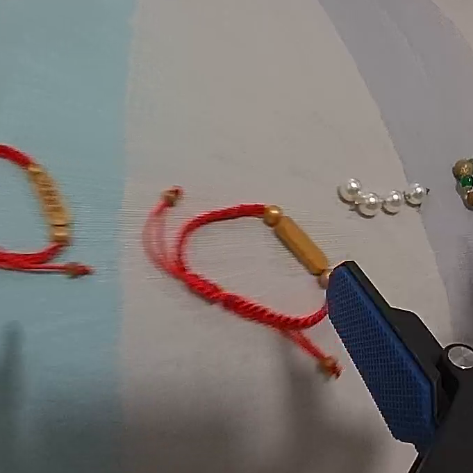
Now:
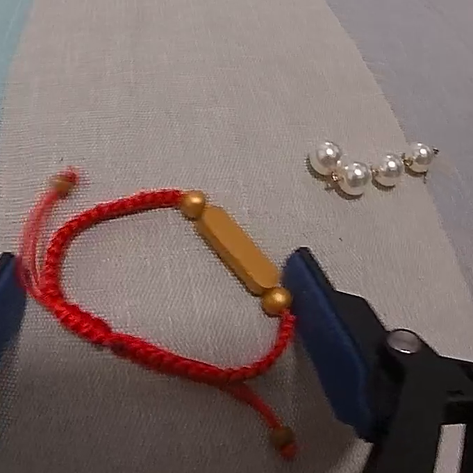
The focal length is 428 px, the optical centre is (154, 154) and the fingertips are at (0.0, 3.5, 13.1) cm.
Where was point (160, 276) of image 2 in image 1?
[250, 260]
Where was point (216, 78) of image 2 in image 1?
[275, 124]
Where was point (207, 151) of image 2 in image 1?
[270, 177]
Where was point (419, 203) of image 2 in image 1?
[414, 226]
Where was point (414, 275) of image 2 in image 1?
[411, 279]
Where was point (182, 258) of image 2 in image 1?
[264, 249]
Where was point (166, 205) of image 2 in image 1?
[253, 214]
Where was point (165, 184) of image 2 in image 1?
[251, 199]
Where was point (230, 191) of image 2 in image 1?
[290, 206]
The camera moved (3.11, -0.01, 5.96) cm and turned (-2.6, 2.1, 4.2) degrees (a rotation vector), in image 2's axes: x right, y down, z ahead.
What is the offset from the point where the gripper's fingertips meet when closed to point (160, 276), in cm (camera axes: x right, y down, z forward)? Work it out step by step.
Same point in image 1: (250, 260)
Lens distortion: too large to triangulate
Depth by eye ≈ 11.4 cm
Right of the camera = (x - centre x) * depth / focal length = (160 - 154) * 11.4 / 428 = 0.2 cm
Down from the camera = (y - centre y) * depth / focal length = (276 - 154) * 11.4 / 428 = 3.2 cm
Offset = (right, down, depth) - fingertips = (0.2, 3.2, 11.4) - (0.0, 3.5, 13.1) = (0.2, -0.3, -1.7) cm
Between the fingers? yes
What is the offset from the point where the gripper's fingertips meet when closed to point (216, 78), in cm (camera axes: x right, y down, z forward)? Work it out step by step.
Same point in image 1: (275, 124)
Lens distortion: too large to triangulate
Depth by eye ≈ 16.3 cm
Right of the camera = (x - centre x) * depth / focal length = (216 - 154) * 16.3 / 428 = 2.4 cm
Down from the camera = (y - centre y) * depth / focal length = (78 - 154) * 16.3 / 428 = -2.9 cm
Offset = (right, down, depth) - fingertips = (2.4, -2.9, 16.3) - (0.0, 3.5, 13.1) = (2.4, -6.4, 3.2) cm
Between the fingers? no
